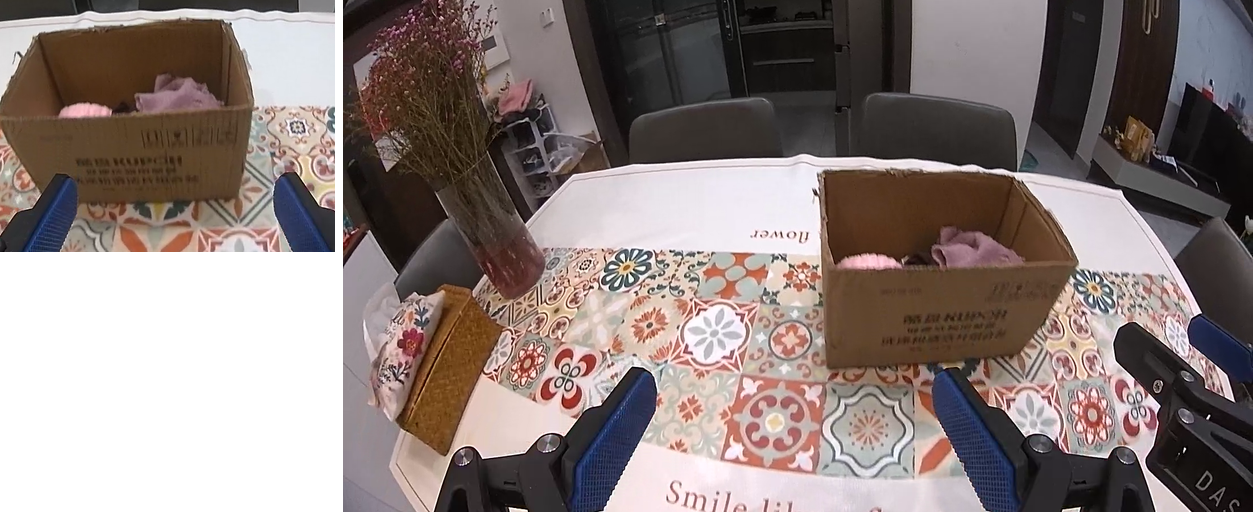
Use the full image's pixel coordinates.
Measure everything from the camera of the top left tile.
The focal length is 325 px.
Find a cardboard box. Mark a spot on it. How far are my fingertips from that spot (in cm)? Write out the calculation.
Where the fingertips would meet: pixel (177, 179), depth ≈ 12.9 cm
Cardboard box: pixel (139, 154), depth ≈ 29.5 cm
Ahead = object depth - fingertip depth = 29.5 - 12.9 = 16.6 cm
Right of the fingertips ≈ -3.4 cm
Down from the fingertips ≈ 2.3 cm
Straight-line distance = sqrt(ahead^2 + right^2 + down^2) = sqrt(16.6^2 + (-3.4)^2 + 2.3^2) = 17.1 cm
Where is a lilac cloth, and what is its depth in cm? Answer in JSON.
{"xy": [177, 93], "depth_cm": 35.2}
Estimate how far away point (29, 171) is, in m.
0.320
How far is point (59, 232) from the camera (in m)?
0.103
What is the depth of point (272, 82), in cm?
51.1
